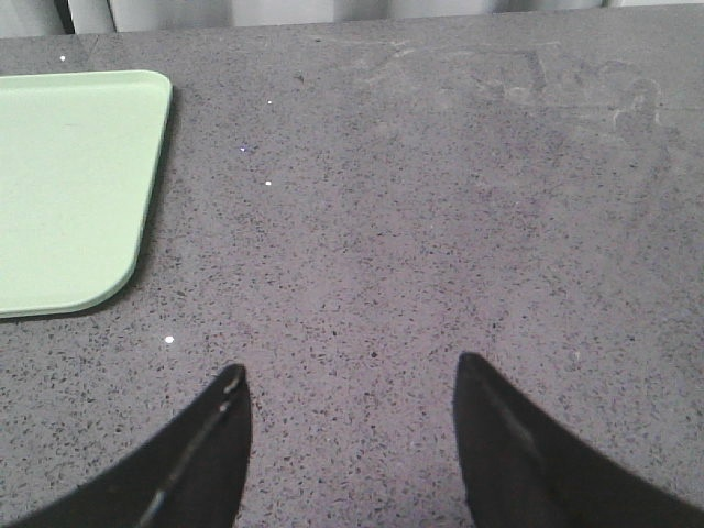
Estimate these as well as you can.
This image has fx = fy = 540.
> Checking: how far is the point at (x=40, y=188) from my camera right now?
roughly 40.0 centimeters
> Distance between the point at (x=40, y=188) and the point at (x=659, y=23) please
roughly 62.3 centimeters
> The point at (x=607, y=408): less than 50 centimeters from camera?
yep
